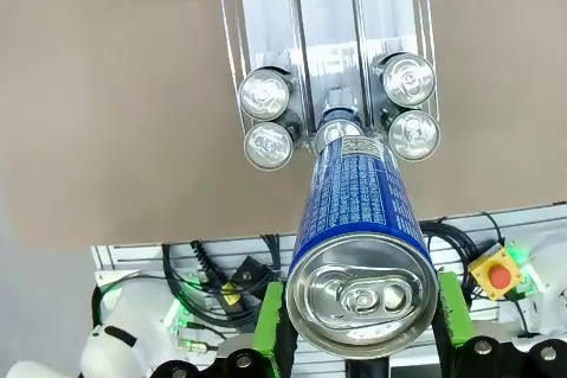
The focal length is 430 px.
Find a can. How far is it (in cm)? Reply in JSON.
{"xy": [339, 122], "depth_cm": 41.8}
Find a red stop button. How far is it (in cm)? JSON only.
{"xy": [500, 276], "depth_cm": 68.9}
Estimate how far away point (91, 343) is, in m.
0.607
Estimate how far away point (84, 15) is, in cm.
50.5
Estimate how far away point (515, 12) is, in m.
0.499
